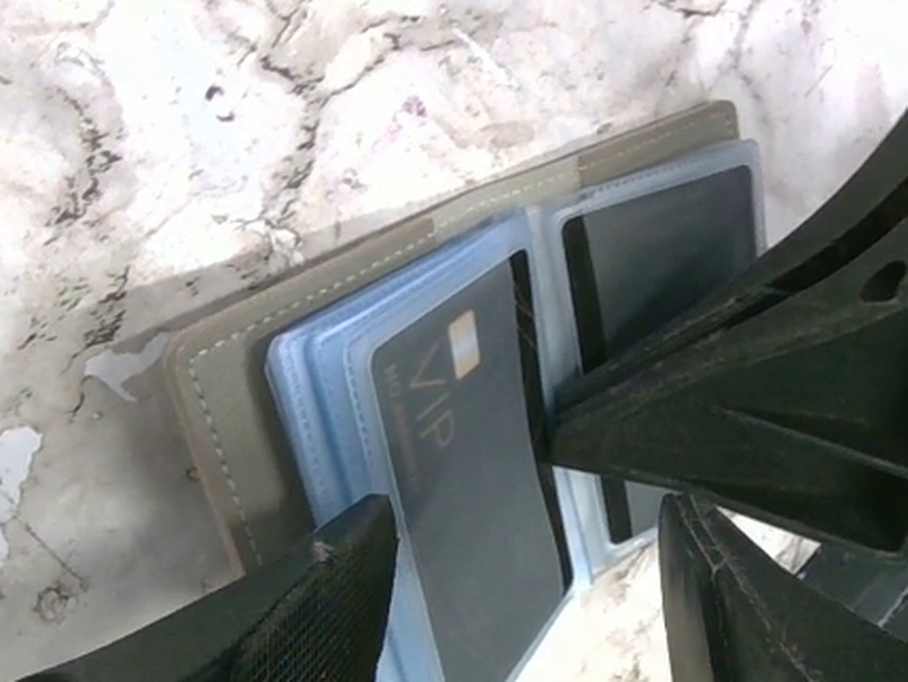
[request] If something were placed exactly halfway between the dark VIP card at (454,369) and the black VIP card at (659,250), would it appear to the right of the dark VIP card at (454,369)?
[reply] yes
[request] If this shot were printed on clear film and looked at from the back, would the black VIP card at (659,250) appear on the left or right of the dark VIP card at (454,369)?
[reply] left
